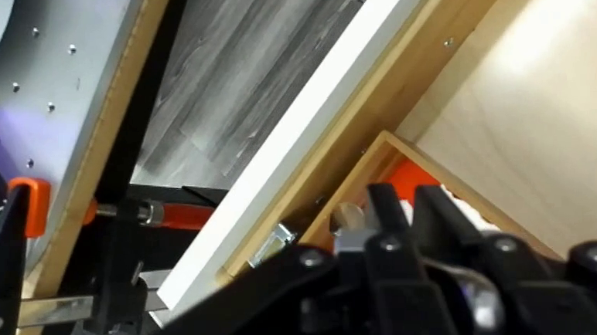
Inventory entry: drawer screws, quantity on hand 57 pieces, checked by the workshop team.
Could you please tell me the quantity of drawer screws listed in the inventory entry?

The inventory entry lists 57 pieces of drawer screws.

Which is at a greater distance from the camera, the spot at pixel x=552, y=307 or the spot at pixel x=323, y=187?

The spot at pixel x=323, y=187

Is the spot at pixel x=464, y=14 less than 30 centimetres out from the lens?

No

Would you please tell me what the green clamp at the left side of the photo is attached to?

The clamp is orange, not green; it's on the wood-edged grey panel.

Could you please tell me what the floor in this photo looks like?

The floor has grey, wood-look planks.

Please identify which of the spot at pixel x=518, y=252 and the point seen at x=58, y=12 is nearest the camera.

The spot at pixel x=518, y=252

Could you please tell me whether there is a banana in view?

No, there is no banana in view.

Estimate depth: the spot at pixel x=565, y=291.

About 10.2 centimetres

